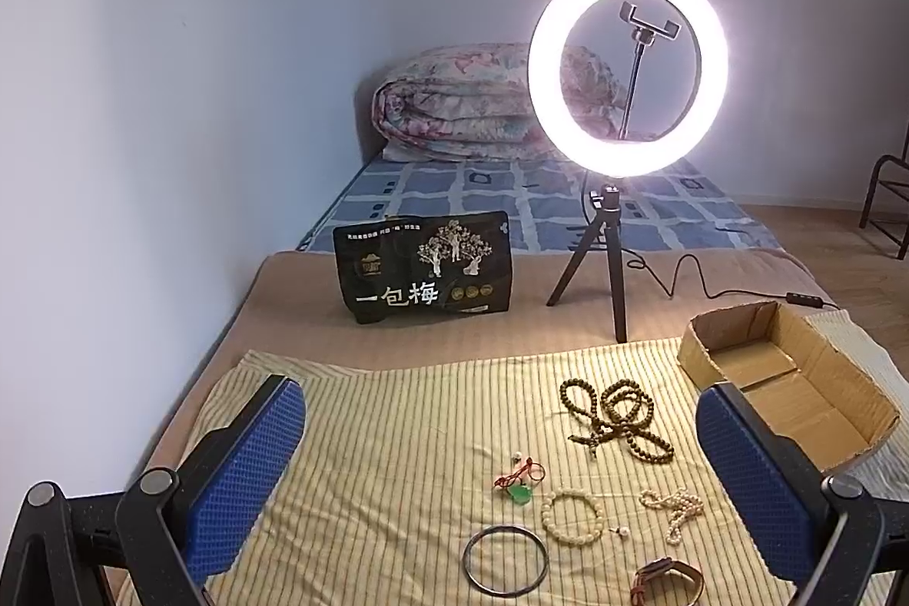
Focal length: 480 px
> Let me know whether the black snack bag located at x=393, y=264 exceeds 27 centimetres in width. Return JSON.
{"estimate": false}
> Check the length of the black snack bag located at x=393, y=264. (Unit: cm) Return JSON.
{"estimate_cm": 23.2}
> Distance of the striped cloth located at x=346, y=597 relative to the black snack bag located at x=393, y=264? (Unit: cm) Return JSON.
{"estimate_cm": 41.2}
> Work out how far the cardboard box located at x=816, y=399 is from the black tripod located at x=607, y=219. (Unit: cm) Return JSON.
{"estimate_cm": 36.2}
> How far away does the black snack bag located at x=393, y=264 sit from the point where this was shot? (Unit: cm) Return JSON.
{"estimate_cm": 61.2}
